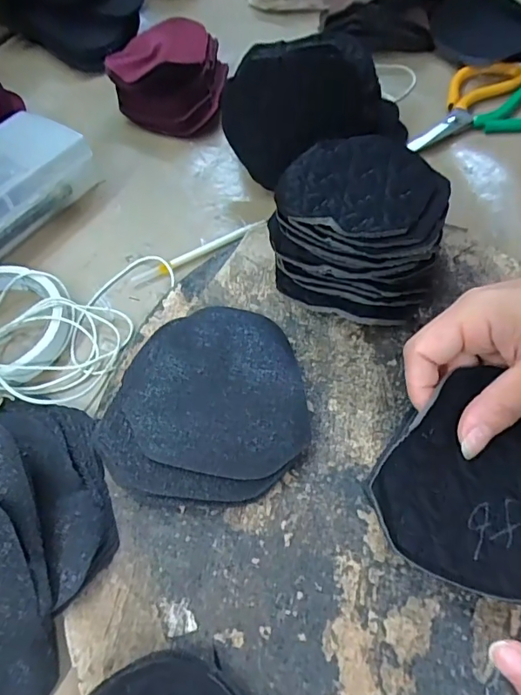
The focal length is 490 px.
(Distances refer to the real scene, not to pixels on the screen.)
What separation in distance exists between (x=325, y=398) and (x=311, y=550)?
3.26 inches

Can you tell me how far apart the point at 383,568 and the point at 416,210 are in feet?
0.645

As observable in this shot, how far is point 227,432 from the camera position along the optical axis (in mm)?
256

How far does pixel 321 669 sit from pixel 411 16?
543mm

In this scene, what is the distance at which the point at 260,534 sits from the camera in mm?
239

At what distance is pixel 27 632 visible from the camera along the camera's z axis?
20.9 centimetres

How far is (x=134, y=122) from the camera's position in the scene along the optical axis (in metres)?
0.419

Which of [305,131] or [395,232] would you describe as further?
[305,131]

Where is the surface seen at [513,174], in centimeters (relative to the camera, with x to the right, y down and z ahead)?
(20.8, -14.2, 40.2)

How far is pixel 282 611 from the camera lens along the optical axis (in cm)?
22.1

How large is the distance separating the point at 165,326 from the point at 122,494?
0.335 ft

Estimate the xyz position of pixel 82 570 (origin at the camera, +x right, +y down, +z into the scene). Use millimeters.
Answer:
(-80, 100, 220)

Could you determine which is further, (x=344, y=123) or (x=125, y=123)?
(x=125, y=123)

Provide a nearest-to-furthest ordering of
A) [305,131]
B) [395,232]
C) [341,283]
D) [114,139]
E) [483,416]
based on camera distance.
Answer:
[483,416] → [395,232] → [341,283] → [305,131] → [114,139]

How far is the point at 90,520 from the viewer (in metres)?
0.233

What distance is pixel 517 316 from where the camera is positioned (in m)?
0.230

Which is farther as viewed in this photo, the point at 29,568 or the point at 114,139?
the point at 114,139

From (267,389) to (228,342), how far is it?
38 millimetres

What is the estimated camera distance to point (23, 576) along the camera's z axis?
0.210m

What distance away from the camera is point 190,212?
38.0 centimetres

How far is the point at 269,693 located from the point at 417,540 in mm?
92

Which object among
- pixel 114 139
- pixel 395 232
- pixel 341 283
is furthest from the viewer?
pixel 114 139

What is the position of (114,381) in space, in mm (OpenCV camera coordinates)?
(-85, 20, 285)
